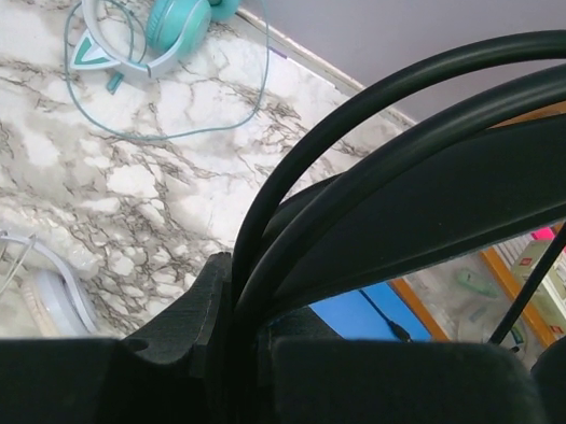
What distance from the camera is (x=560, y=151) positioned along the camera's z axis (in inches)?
3.45

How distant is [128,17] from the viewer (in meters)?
0.508

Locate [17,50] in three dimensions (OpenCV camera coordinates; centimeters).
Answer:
(-29.3, -17.9, 45.1)

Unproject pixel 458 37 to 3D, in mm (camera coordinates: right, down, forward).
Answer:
(211, -211, 512)

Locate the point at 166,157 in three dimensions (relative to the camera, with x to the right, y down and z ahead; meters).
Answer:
(-0.142, -0.066, 0.510)

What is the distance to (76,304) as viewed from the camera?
387 millimetres

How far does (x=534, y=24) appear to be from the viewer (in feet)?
1.519

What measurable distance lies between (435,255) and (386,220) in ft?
0.040

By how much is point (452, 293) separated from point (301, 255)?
2.182 ft

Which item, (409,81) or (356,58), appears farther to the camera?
(356,58)

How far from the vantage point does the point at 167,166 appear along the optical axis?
510mm

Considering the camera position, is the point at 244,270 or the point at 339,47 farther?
the point at 339,47

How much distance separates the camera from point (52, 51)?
466 millimetres

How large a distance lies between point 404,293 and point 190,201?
1.087 ft

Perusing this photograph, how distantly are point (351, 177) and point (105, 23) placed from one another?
52.1cm

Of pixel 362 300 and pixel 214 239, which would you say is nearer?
pixel 214 239

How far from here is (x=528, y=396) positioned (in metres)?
0.034

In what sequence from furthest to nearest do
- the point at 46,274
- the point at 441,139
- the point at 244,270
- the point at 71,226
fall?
the point at 71,226 → the point at 46,274 → the point at 244,270 → the point at 441,139

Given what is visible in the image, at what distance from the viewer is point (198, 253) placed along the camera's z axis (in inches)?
20.27

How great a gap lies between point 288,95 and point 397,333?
36.9 centimetres

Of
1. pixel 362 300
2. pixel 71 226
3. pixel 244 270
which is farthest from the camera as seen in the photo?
pixel 362 300

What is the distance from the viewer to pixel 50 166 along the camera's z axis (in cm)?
45.3

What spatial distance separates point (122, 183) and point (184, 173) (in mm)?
75
